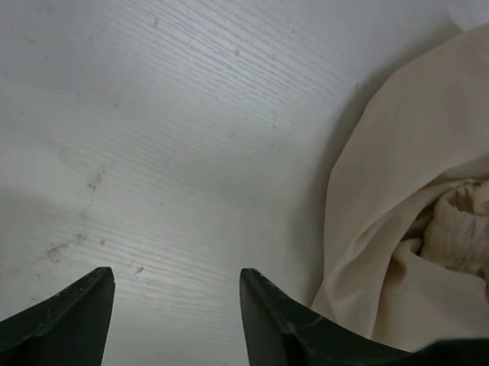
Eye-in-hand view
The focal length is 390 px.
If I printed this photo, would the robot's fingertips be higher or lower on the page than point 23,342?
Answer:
Higher.
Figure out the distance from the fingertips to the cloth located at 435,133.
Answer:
18.2 centimeters.
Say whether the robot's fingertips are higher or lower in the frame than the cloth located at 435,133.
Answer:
Lower.
